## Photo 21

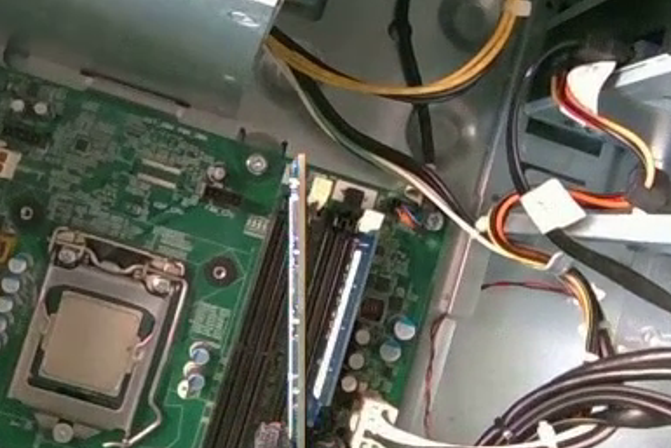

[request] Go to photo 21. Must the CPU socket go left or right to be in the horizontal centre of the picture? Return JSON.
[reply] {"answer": "right"}
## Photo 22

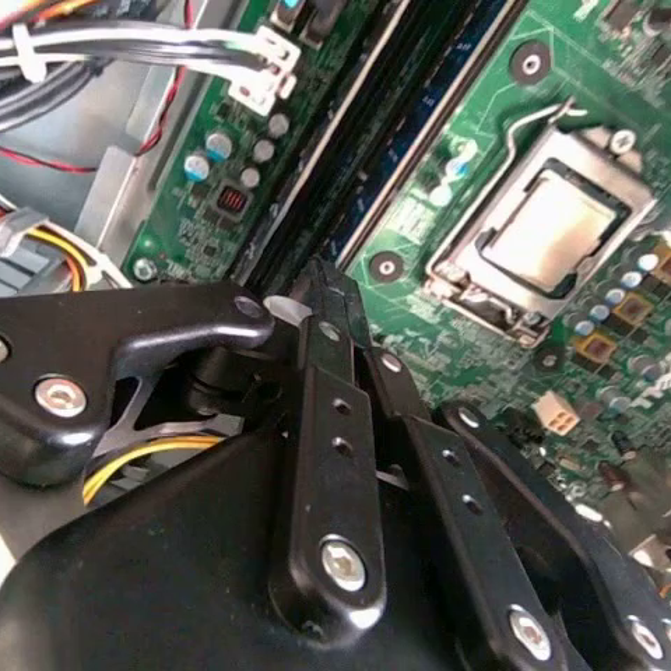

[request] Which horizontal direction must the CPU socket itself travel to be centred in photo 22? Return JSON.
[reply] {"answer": "left"}
